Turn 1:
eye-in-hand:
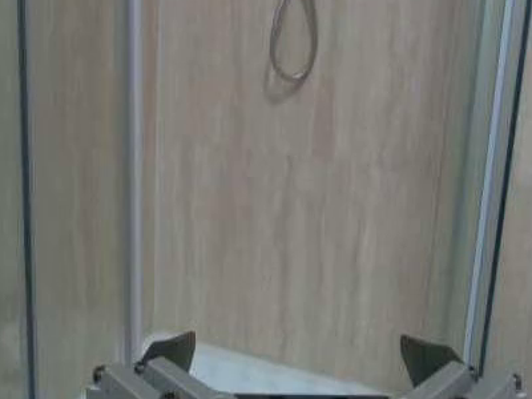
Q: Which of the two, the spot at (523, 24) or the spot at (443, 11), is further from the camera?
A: The spot at (443, 11)
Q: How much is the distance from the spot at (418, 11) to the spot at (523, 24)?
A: Approx. 41.3 cm
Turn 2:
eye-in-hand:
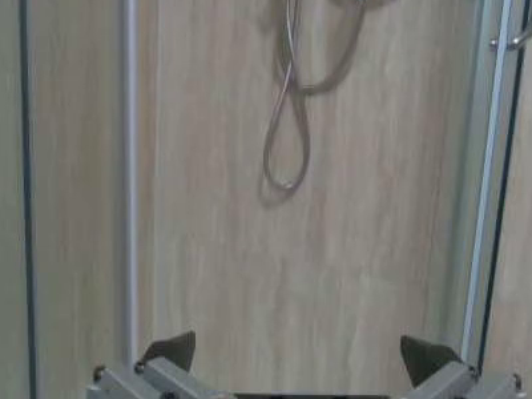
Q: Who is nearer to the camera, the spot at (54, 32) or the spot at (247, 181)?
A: The spot at (54, 32)
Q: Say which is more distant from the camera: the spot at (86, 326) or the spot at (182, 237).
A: The spot at (182, 237)
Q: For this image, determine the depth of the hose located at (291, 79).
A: Approx. 112.8 cm
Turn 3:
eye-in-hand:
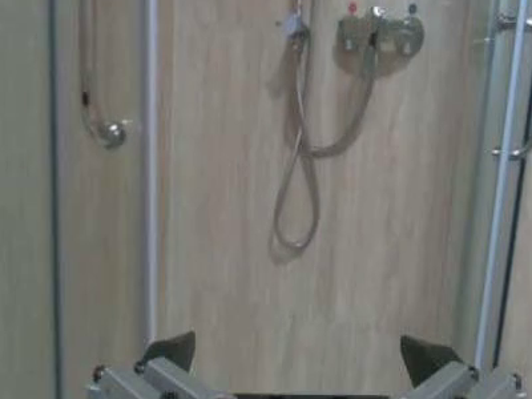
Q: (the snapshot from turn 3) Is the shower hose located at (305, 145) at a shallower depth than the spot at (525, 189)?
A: No
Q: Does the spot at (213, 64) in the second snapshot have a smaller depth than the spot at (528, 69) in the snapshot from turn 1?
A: No
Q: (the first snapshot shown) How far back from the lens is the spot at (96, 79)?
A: Approx. 99.6 cm
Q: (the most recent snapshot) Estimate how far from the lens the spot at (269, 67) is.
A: Approx. 116.6 cm
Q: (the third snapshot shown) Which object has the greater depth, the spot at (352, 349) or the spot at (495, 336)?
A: The spot at (352, 349)
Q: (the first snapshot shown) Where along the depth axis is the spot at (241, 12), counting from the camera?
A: Approx. 113.7 cm
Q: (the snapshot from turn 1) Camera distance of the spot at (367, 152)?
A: Approx. 108.1 cm
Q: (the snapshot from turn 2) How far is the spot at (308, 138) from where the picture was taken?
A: Approx. 113.1 cm
